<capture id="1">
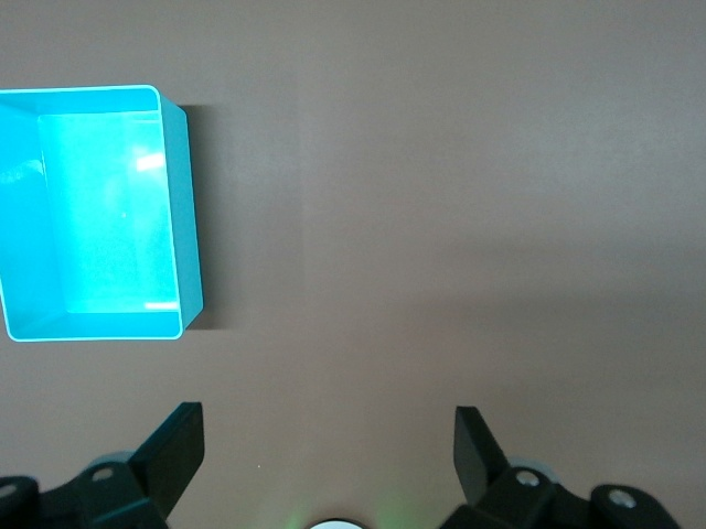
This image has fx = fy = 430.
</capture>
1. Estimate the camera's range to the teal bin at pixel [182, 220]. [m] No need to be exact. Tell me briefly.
Roughly 0.58 m from the viewpoint.
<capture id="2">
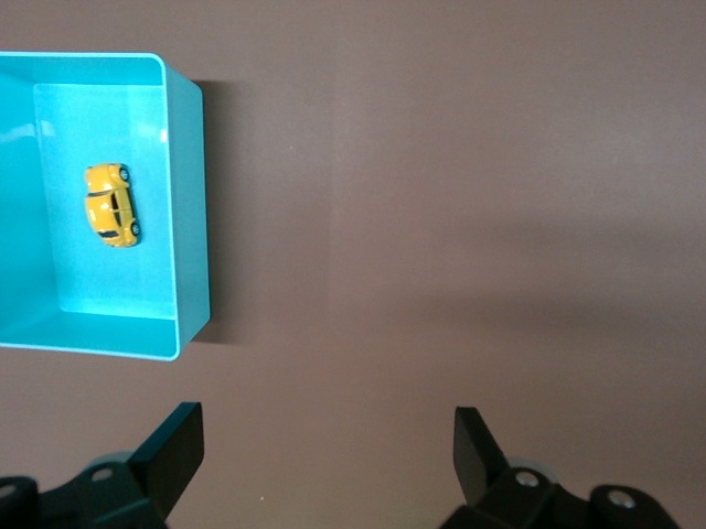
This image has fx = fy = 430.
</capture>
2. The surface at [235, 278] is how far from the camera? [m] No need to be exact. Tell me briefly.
Roughly 0.56 m from the viewpoint.
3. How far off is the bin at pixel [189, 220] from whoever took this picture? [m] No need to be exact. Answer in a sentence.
I'd say 0.49 m.
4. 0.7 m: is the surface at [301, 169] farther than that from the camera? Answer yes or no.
no
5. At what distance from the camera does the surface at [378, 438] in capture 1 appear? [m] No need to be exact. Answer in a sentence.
I'd say 0.69 m.
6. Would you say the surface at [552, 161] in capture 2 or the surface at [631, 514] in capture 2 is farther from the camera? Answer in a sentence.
That would be the surface at [552, 161] in capture 2.
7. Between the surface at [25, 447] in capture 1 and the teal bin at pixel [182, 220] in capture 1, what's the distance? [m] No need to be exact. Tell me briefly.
0.50 m
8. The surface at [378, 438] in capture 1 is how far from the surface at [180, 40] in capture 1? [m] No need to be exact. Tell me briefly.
0.67 m or so.
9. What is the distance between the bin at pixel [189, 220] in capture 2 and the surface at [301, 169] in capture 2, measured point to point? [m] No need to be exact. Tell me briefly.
Best guess: 0.14 m.
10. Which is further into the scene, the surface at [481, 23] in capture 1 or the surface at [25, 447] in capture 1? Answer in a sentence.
I'd go with the surface at [25, 447] in capture 1.
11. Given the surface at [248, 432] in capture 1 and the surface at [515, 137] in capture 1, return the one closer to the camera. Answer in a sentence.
The surface at [515, 137] in capture 1 sits closer.
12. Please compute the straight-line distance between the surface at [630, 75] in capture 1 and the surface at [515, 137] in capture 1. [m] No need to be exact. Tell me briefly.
Looks like 0.17 m.
